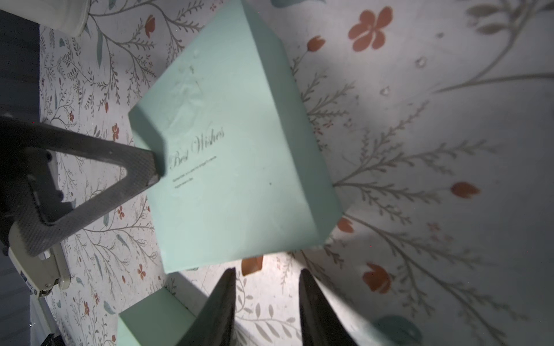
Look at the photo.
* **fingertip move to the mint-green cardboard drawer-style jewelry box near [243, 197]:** left: 11 mm, up: 45 mm and forward: 1 mm
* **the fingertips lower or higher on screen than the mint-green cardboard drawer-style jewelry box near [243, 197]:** lower
